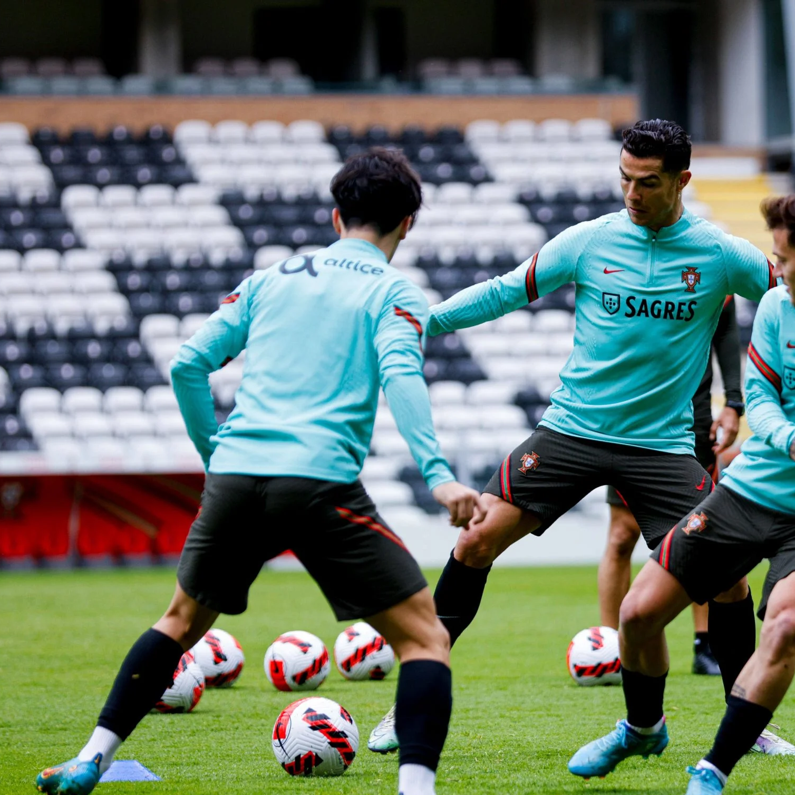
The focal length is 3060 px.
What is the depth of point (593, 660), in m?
14.766
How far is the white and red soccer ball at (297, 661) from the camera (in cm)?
1451.6
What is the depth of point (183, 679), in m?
13.250
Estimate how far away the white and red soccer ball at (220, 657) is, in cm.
1496.1
